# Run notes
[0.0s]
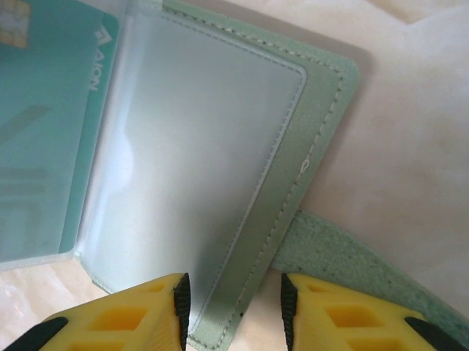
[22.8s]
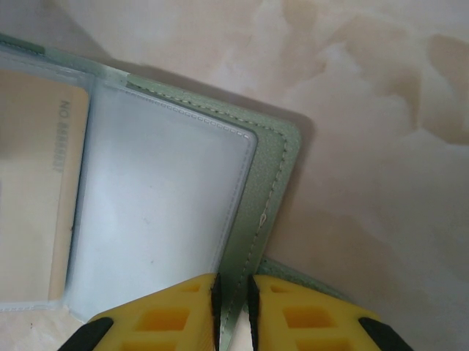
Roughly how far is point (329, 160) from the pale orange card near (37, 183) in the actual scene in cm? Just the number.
9.3

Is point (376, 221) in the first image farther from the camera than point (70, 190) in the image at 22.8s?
No.

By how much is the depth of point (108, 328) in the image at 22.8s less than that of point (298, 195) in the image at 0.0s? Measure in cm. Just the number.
2.6

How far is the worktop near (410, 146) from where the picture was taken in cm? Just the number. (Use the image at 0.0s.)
7.4

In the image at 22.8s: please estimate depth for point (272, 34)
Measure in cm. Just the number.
7.8

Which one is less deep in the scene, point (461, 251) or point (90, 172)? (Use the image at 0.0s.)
point (461, 251)

